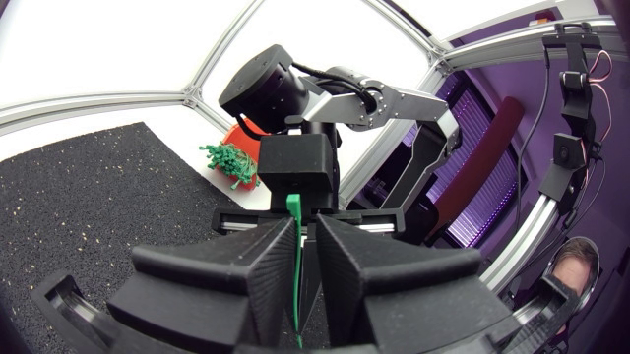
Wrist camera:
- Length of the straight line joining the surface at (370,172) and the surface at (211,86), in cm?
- About 71.7 centimetres, straight-line.
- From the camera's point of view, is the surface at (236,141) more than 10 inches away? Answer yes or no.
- yes
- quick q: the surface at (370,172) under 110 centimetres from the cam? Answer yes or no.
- yes
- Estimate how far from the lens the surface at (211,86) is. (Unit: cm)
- That's 80.7 centimetres.
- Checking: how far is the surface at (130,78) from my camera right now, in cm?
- Close to 44.5 centimetres.
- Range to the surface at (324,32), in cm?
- Looks like 73.8 centimetres.
